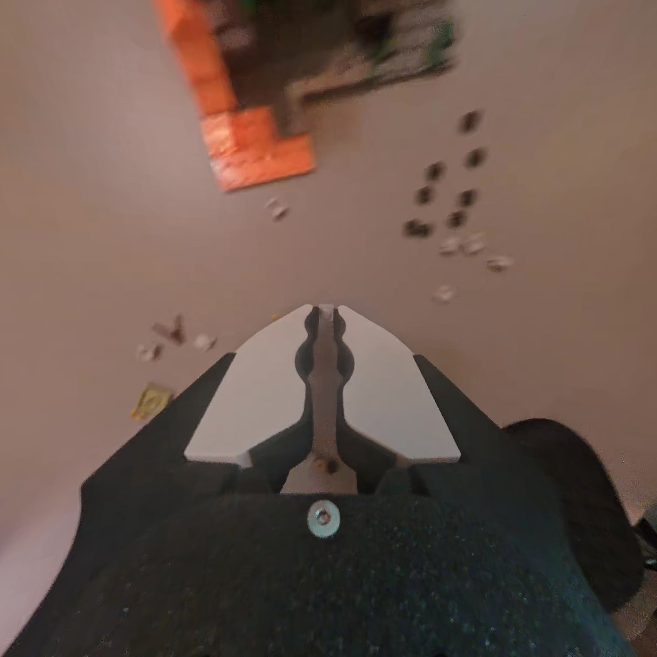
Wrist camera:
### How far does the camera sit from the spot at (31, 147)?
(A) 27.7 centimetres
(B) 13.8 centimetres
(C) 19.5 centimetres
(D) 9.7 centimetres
(B) 13.8 centimetres

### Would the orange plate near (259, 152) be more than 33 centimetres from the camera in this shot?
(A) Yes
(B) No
(B) No

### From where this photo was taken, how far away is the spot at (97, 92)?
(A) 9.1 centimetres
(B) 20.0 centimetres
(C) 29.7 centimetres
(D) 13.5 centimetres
(D) 13.5 centimetres

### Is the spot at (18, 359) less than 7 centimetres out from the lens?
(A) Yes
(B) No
(B) No

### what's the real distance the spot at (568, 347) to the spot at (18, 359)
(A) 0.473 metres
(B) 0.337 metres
(B) 0.337 metres

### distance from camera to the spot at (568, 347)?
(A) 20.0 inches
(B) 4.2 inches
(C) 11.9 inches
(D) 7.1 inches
(D) 7.1 inches

